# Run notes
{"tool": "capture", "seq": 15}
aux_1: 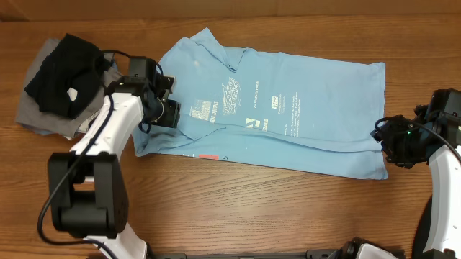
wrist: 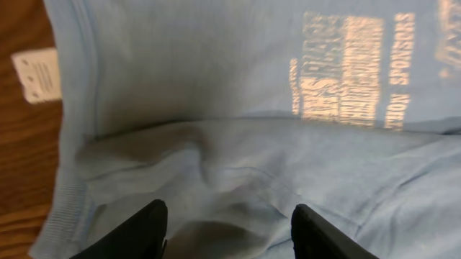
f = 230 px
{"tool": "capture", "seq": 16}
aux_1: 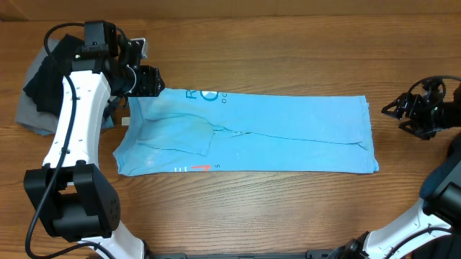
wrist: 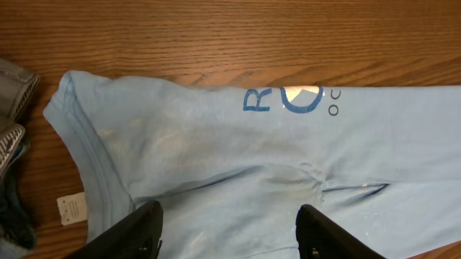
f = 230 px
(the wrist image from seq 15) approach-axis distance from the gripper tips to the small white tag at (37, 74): 5.6 centimetres
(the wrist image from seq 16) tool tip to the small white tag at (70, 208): 19.6 centimetres
